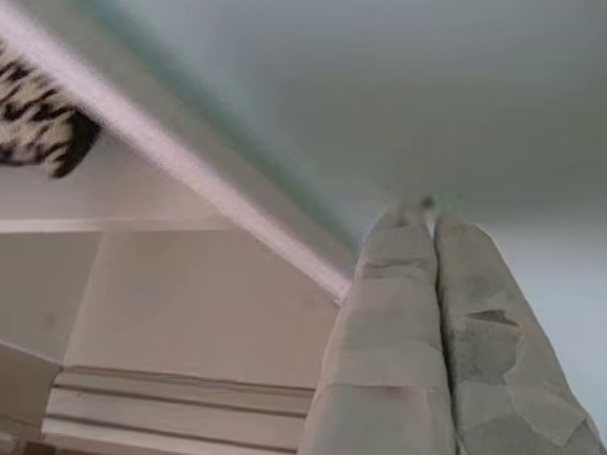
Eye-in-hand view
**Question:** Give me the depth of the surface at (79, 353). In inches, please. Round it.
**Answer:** The surface at (79, 353) sits about 44 inches away.

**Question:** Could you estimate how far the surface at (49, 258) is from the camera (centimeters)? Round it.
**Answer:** Estimated at 110 centimeters.

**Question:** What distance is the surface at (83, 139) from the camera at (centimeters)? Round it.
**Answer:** I'd estimate 44 centimeters.

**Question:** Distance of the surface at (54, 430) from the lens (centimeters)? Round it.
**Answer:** I'd say 109 centimeters.

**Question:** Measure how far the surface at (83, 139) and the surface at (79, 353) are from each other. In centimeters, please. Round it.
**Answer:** About 74 centimeters, straight-line.

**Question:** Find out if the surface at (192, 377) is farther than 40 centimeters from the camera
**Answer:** Yes

